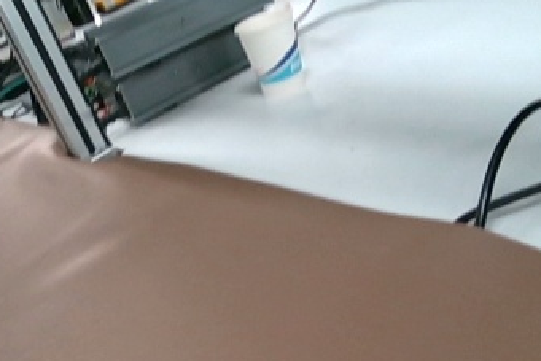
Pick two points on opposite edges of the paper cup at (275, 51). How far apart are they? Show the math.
Actual span ≈ 5.5 cm
Edges: (251, 63), (296, 42)
Apparent span = sqrt((296 - 251)^2 + (63 - 42)^2) = 50 px
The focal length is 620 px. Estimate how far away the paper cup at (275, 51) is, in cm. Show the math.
Distance = focal length * actual span / apparent span = 620 * 5.5 / 50 = 68.2 cm
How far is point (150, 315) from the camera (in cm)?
42.4
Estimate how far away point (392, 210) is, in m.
0.44
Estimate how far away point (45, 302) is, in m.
0.49
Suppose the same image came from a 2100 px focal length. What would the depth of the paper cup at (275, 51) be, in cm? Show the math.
Distance = focal length * actual span / apparent span = 2100 * 5.5 / 50 = 231.0 cm
